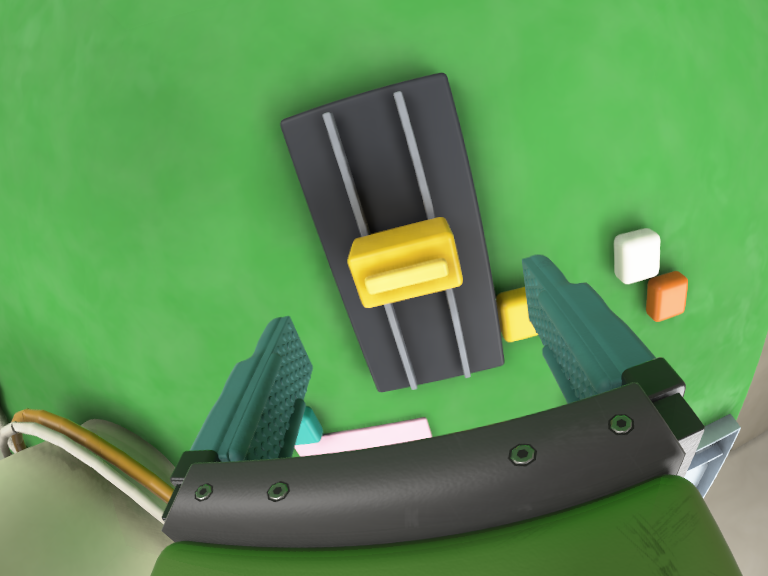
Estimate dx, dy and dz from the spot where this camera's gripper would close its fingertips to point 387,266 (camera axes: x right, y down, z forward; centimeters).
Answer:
(-0.9, -2.2, 2.1)

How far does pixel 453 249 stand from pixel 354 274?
0.153 ft

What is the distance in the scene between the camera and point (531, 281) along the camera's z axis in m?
0.129

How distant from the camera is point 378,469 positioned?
6.1 cm

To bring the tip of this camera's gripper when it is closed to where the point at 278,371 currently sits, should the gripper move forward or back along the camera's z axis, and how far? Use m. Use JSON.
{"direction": "back", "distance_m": 0.027}

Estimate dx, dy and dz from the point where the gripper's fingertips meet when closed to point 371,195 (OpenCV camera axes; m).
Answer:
(-0.017, -0.061, 0.044)

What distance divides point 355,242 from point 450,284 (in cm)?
5.2

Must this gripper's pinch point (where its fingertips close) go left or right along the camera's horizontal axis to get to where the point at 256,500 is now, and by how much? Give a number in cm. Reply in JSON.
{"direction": "left", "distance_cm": 3.4}

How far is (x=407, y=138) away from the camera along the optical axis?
17.5 centimetres

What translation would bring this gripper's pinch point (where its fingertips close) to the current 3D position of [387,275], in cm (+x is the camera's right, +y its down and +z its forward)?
(-0.9, -1.7, 1.7)

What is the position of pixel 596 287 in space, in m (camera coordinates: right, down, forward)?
(0.147, 0.000, 0.236)

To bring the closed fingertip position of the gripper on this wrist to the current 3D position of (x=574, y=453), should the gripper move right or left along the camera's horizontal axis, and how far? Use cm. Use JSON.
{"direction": "right", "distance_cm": 1.9}

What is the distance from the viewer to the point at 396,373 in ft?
0.815

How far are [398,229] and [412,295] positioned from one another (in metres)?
0.035

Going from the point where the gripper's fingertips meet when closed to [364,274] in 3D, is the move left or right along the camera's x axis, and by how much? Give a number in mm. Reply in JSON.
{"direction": "left", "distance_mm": 20}

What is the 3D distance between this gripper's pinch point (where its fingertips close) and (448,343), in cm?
9.2

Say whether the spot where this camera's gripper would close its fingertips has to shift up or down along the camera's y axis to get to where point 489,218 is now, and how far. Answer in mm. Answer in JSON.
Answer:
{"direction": "up", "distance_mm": 53}

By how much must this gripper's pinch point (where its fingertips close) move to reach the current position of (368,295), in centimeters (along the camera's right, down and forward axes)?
(-1.8, -0.8, 2.7)

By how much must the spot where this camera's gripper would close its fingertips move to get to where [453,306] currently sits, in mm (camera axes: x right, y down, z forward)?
(29, -1, 63)

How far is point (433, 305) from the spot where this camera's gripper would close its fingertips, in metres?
0.075
